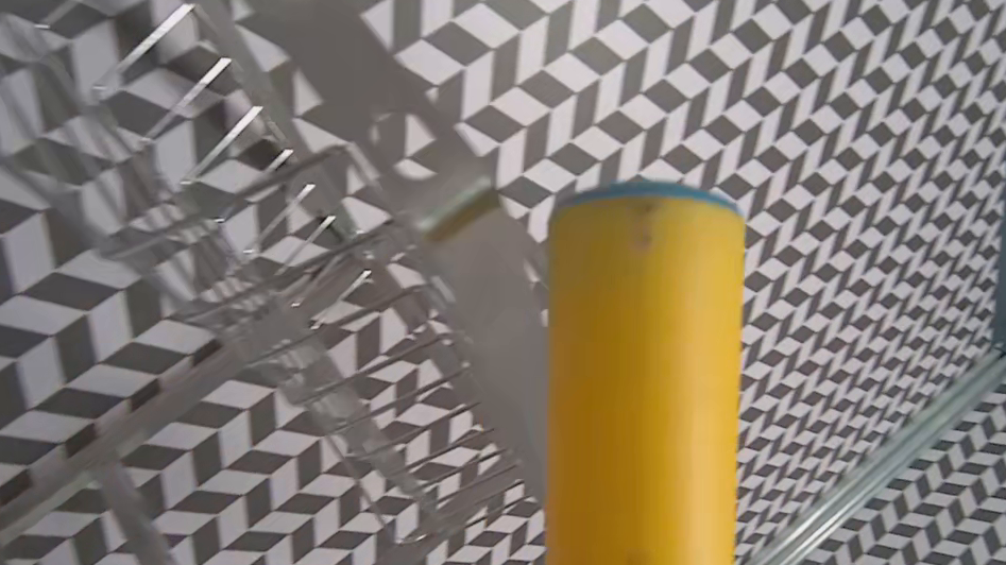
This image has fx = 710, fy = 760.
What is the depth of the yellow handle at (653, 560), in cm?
8.0
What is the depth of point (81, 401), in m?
0.408
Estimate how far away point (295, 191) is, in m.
0.411
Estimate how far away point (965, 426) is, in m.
0.932
